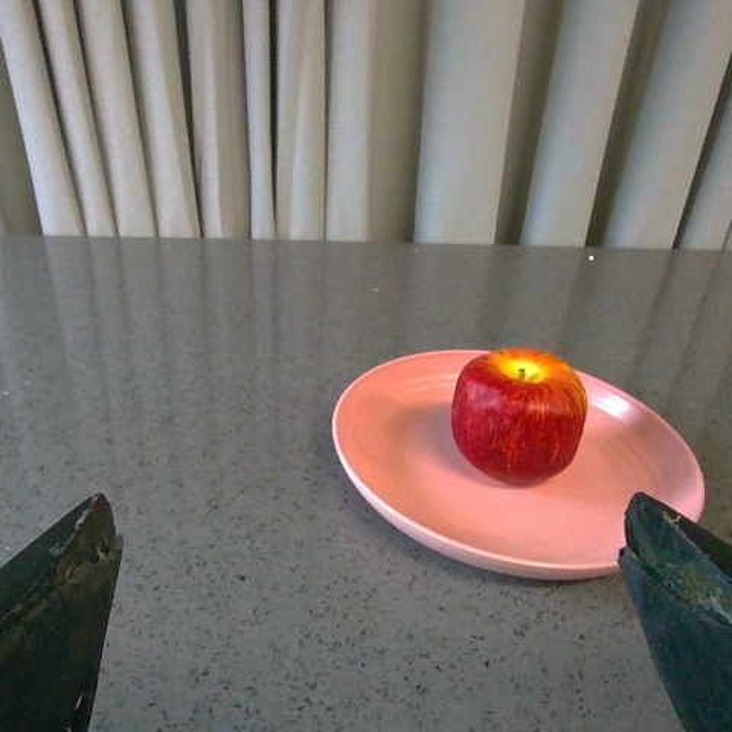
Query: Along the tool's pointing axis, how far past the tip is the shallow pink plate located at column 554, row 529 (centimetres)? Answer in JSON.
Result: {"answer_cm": 15.2}
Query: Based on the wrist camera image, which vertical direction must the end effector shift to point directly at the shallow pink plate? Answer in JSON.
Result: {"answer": "down"}
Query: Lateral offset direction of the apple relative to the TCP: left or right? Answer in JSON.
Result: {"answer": "right"}
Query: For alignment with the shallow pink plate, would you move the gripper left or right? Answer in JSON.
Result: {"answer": "right"}
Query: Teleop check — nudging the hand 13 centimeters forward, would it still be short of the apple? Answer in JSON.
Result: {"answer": true}
